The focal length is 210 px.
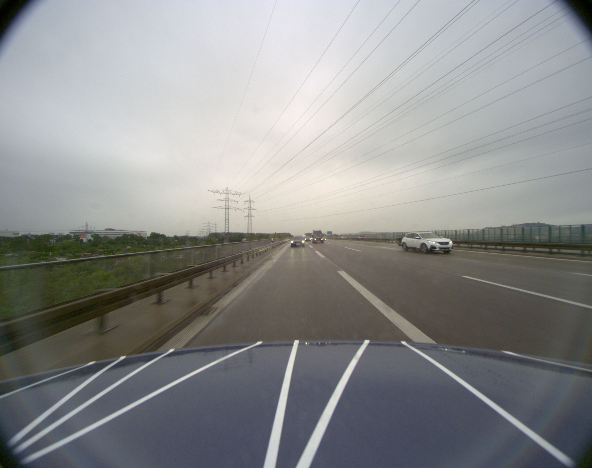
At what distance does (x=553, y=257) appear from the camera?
11.0 metres

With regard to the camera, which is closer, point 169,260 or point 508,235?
point 169,260

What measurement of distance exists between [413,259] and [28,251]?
34.4m

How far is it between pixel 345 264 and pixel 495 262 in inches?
280

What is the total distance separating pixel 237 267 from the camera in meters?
10.3

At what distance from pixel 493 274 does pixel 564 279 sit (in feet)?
5.21

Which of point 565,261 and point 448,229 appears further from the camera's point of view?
point 448,229

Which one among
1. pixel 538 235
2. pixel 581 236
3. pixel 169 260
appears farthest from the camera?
pixel 538 235

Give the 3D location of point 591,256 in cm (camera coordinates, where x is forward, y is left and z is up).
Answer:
(1057, -1495, -103)

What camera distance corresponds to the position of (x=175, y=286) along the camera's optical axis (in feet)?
15.0

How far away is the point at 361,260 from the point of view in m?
12.4

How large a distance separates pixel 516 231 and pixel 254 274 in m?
43.9

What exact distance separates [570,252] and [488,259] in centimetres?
512

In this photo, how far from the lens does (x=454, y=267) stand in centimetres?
921

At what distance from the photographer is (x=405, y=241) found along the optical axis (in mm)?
17789

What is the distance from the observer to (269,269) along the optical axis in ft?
34.6

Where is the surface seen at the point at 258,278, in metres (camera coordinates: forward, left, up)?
(8.35, 1.54, -1.68)

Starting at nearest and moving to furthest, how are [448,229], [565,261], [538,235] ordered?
[565,261]
[538,235]
[448,229]

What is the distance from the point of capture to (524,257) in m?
12.0

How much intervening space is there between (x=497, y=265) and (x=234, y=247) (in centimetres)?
1316

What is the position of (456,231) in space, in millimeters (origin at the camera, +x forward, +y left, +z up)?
(45287, -34798, 1136)

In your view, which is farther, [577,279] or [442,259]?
[442,259]

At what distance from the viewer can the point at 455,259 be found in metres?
11.7
